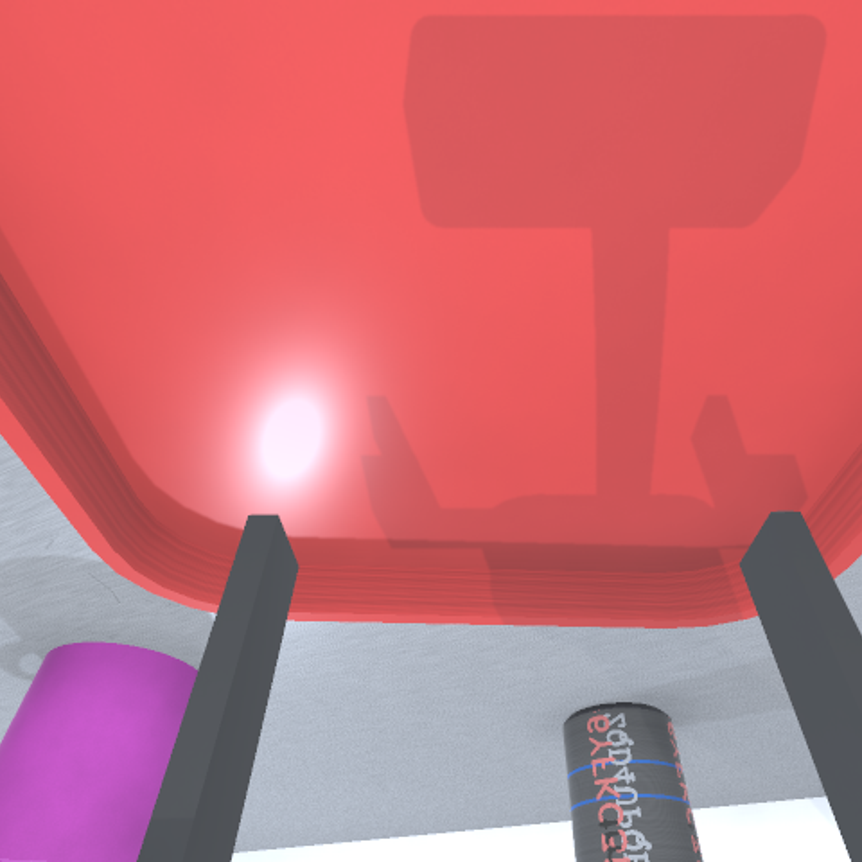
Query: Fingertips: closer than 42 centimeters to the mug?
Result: yes
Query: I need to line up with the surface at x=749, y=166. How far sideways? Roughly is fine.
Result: 5 centimeters to the right
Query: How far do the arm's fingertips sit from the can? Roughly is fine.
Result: 31 centimeters
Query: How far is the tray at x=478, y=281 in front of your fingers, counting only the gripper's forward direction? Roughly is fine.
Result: 7 centimeters
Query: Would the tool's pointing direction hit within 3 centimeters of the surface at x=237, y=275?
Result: no
